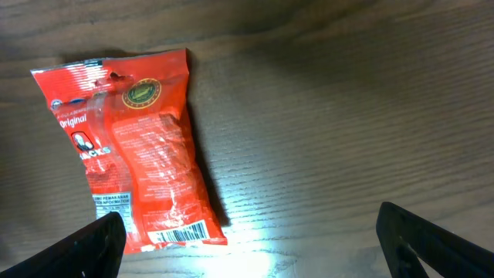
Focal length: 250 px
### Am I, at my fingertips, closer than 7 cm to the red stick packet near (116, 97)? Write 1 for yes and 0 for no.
0

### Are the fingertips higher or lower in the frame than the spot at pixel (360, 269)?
higher

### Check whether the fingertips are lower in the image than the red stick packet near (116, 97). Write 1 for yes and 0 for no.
1

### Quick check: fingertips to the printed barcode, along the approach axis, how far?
7.2 cm

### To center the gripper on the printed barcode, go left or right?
left

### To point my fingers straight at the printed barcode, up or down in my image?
down

